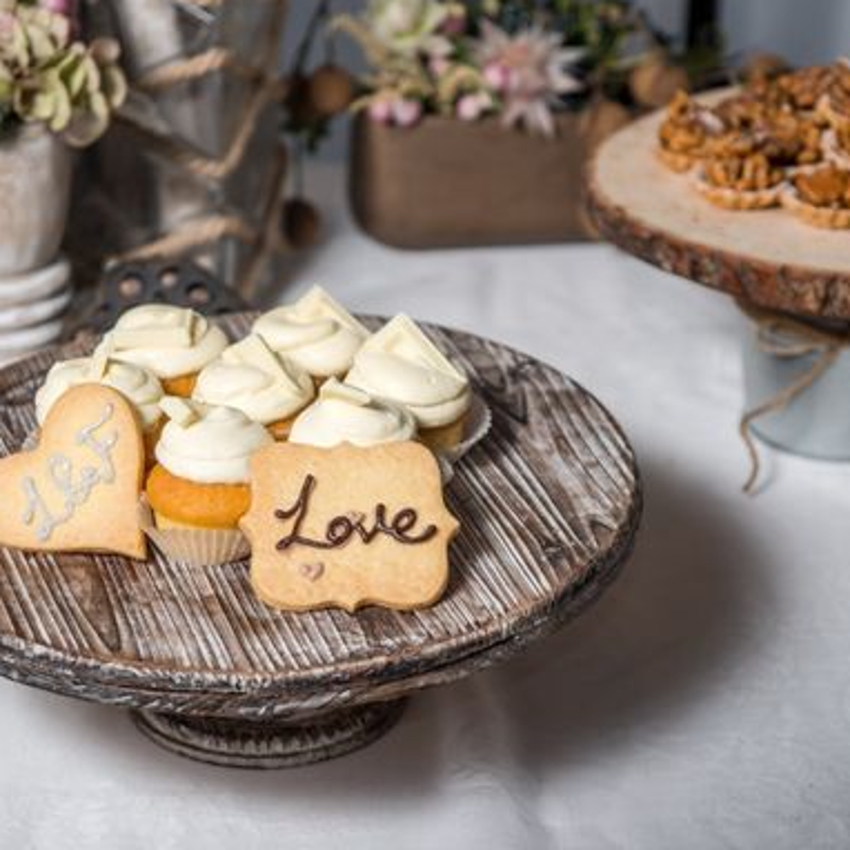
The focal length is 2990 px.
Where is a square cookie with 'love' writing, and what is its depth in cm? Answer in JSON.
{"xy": [348, 526], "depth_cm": 119.9}
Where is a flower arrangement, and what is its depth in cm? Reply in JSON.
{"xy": [501, 50], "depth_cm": 173.2}
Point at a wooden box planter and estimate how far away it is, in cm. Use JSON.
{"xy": [470, 183], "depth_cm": 176.9}
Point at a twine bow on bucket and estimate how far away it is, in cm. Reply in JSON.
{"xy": [824, 357], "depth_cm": 150.5}
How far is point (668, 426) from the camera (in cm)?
157.6
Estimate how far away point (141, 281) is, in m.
1.495
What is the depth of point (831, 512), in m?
1.496
